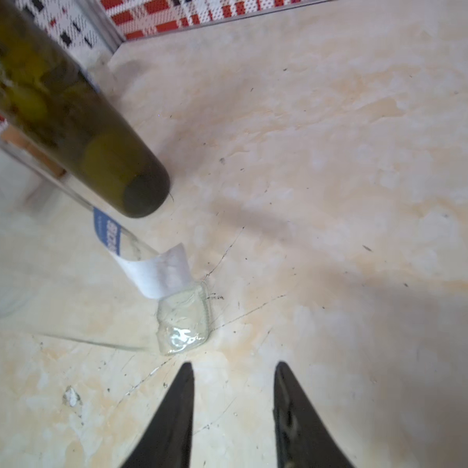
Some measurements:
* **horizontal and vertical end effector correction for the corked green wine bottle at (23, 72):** left by 5.9 inches / up by 3.9 inches
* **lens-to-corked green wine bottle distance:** 7.5 inches
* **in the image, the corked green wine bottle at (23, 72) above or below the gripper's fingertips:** above
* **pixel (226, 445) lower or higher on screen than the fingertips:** lower
